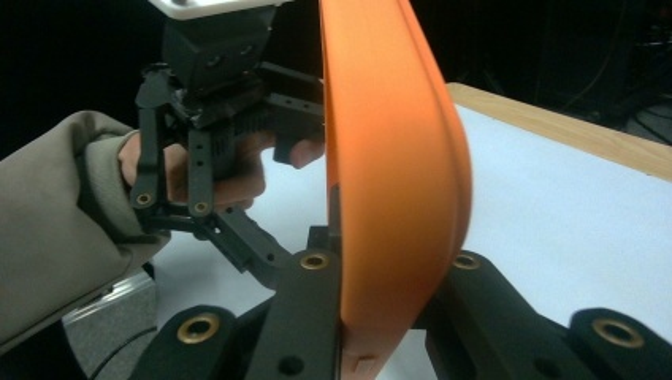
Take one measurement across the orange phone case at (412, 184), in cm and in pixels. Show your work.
True size ≈ 1.8 cm
Endpoints: (341, 189), (469, 181)
Size in the image = sqrt((469 - 341)^2 + (189 - 181)^2) = 128 px
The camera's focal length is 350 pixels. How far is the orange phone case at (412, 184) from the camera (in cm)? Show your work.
Distance = focal length * true size / size in the image = 350 * 1.8 / 128 = 4.9 cm
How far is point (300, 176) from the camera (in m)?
0.489
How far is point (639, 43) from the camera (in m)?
1.290
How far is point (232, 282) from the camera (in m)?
0.357
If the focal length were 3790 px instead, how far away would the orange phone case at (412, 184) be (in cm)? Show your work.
Distance = focal length * true size / size in the image = 3790 * 1.8 / 128 = 53.3 cm
